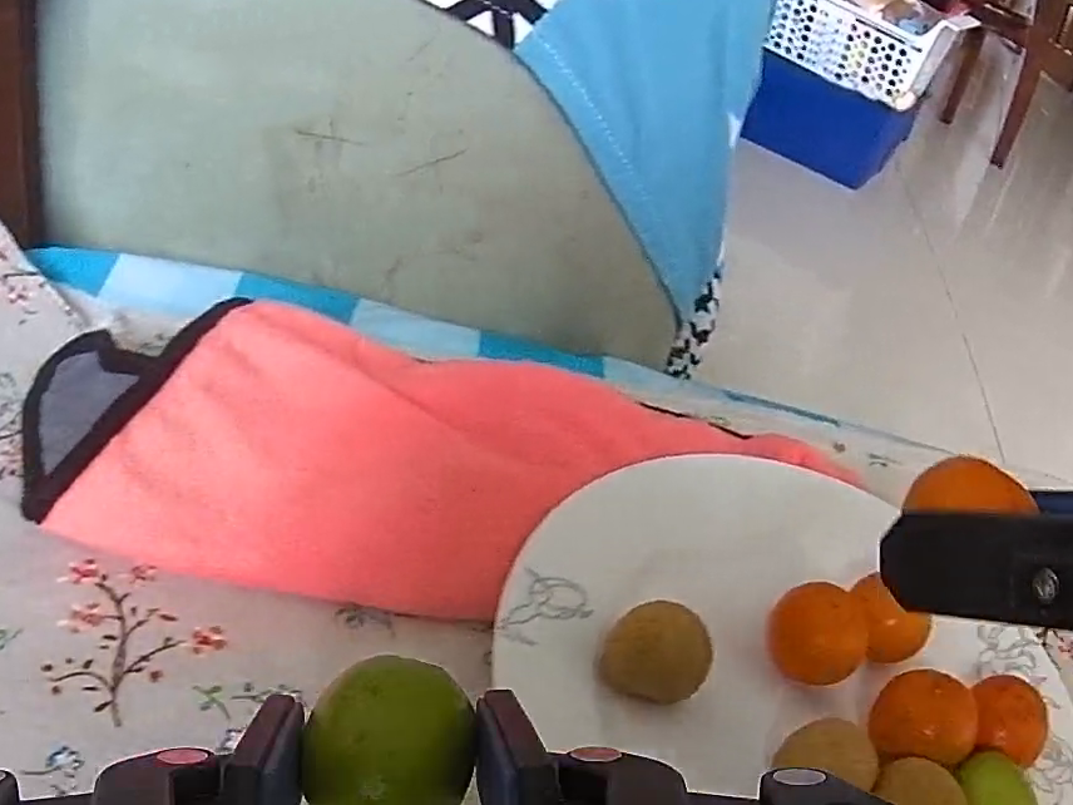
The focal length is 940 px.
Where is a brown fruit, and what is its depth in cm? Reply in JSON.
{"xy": [654, 653], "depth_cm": 24.3}
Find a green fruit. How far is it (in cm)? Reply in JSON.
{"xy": [387, 747], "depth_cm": 13.3}
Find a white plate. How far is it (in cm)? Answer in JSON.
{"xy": [698, 528], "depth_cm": 30.3}
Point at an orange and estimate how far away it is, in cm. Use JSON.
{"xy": [970, 488], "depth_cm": 15.6}
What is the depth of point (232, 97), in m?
0.383
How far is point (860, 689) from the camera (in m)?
0.267
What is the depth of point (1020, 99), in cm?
184.0
